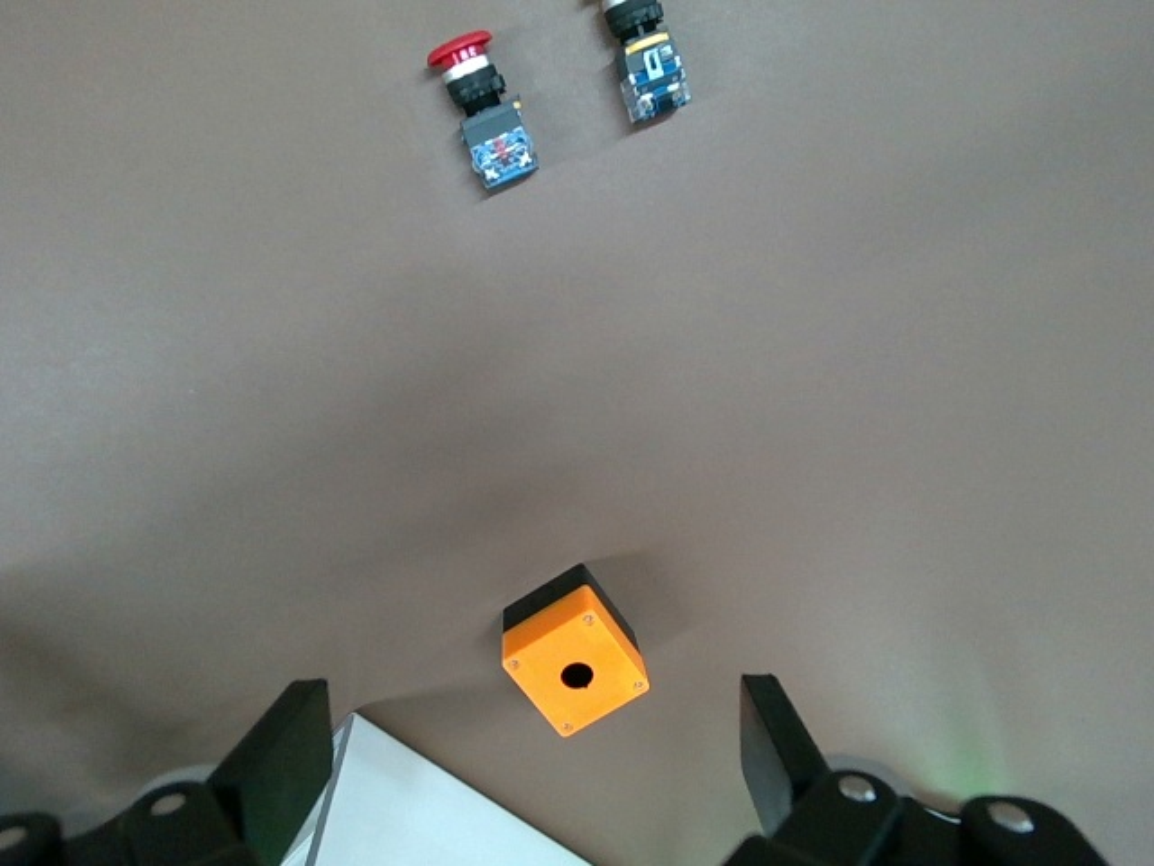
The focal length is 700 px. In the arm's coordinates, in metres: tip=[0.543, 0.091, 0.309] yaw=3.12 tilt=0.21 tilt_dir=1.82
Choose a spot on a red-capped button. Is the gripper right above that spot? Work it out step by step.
Red-capped button: at (466, 46)
Where the gripper would land: (532, 379)
Error right in the picture ≈ -0.028 m
Error up in the picture ≈ 0.191 m
Picture right, in the arm's axes = (cos(yaw), sin(yaw)) = (cos(3.12), sin(3.12)) = (-1.000, 0.022)
Picture up, in the arm's axes = (-sin(yaw), cos(yaw)) = (-0.022, -1.000)
Move = error right × picture right + error up × picture up = -0.028 × (-1.000, 0.022) + 0.191 × (-0.022, -1.000) = (0.024, -0.192) m
New position = tip + move = (0.543, 0.091) + (0.024, -0.192) = (0.567, -0.101) m
Distance to move = √(0.024² + (-0.192)²) = 0.193 m
Lined up (within 0.02 m)? 0.193 ≥ 0.02, so no
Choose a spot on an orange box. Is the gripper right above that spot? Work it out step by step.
Orange box: at (570, 654)
Where the gripper would land: (532, 379)
Error right in the picture ≈ 0.020 m
Error up in the picture ≈ -0.172 m
Picture right, in the arm's axes = (cos(yaw), sin(yaw)) = (cos(3.12), sin(3.12)) = (-1.000, 0.022)
Picture up, in the arm's axes = (-sin(yaw), cos(yaw)) = (-0.022, -1.000)
Move = error right × picture right + error up × picture up = 0.020 × (-1.000, 0.022) + (-0.172) × (-0.022, -1.000) = (-0.016, 0.172) m
New position = tip + move = (0.543, 0.091) + (-0.016, 0.172) = (0.527, 0.263) m
Distance to move = √((-0.016)² + 0.172²) = 0.173 m
Lined up (within 0.02 m)? 0.173 ≥ 0.02, so no
